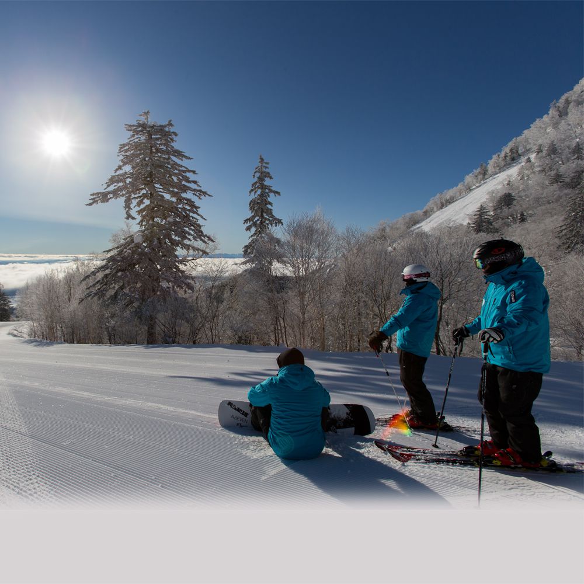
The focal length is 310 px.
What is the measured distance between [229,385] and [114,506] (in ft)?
11.8

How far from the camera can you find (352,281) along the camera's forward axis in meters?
21.1

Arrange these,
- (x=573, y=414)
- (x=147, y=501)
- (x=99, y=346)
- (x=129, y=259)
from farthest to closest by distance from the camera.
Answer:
1. (x=129, y=259)
2. (x=99, y=346)
3. (x=573, y=414)
4. (x=147, y=501)

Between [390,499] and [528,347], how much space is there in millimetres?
1548

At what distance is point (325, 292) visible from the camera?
63.1ft

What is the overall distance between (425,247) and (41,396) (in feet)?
70.4

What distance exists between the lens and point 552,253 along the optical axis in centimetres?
4197

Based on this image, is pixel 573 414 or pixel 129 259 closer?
pixel 573 414

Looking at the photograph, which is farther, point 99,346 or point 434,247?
point 434,247

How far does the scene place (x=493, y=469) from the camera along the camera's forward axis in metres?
2.53

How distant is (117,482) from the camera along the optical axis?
2.28m

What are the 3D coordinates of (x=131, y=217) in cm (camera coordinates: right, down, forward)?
(-799, -371, 1532)

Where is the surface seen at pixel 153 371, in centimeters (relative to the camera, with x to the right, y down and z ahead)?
(-312, 178, 691)

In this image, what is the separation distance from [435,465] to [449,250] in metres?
20.4

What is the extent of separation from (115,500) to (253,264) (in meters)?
19.5

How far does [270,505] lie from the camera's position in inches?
80.9

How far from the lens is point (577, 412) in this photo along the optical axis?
395cm

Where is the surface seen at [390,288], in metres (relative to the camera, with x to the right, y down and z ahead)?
(6.89, -0.22, 21.41)

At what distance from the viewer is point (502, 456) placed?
253 cm

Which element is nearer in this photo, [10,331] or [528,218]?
[10,331]

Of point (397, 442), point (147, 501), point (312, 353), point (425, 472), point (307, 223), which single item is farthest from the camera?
point (307, 223)

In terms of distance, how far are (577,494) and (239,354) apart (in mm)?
7763

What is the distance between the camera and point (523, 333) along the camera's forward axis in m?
2.39
